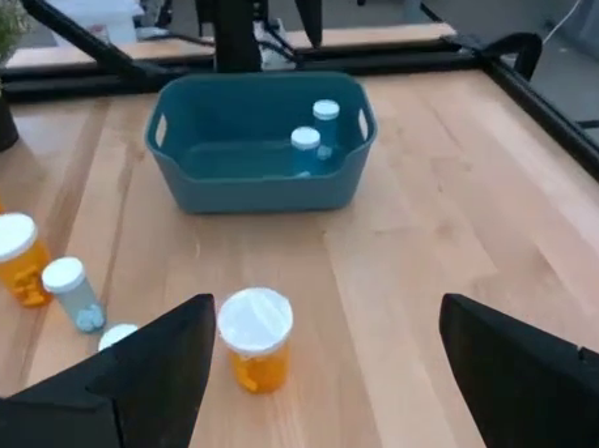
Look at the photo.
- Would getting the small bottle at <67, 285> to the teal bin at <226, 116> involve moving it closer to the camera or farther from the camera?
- farther
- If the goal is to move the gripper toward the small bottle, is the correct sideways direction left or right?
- left
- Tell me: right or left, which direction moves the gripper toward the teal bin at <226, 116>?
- left
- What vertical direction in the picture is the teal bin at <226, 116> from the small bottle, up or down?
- up
